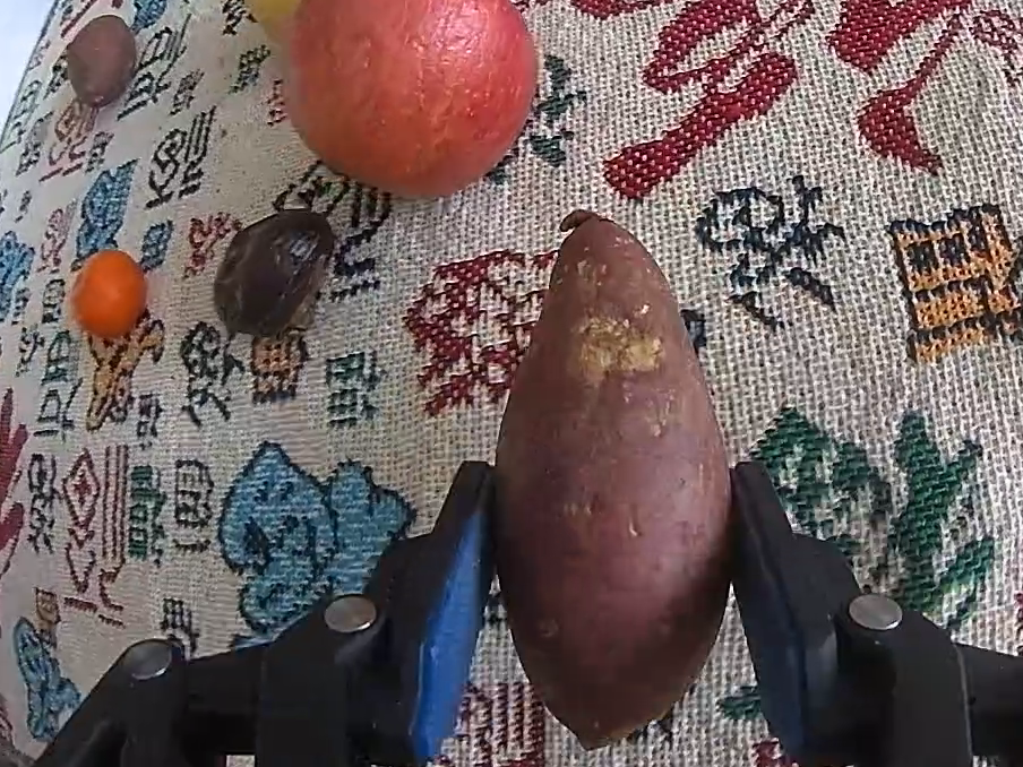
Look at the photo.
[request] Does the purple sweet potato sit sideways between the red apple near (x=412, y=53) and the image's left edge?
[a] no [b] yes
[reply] a
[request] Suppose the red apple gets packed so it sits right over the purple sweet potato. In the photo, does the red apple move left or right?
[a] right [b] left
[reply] a
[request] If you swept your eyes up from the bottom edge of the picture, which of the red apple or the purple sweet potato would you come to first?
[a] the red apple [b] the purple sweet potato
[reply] b
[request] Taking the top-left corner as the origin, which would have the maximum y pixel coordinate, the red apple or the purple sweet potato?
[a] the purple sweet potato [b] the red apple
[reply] a
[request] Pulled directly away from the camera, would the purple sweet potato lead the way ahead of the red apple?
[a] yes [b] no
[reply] b
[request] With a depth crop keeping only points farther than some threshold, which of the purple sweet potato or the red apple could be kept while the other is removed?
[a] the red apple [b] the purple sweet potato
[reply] a
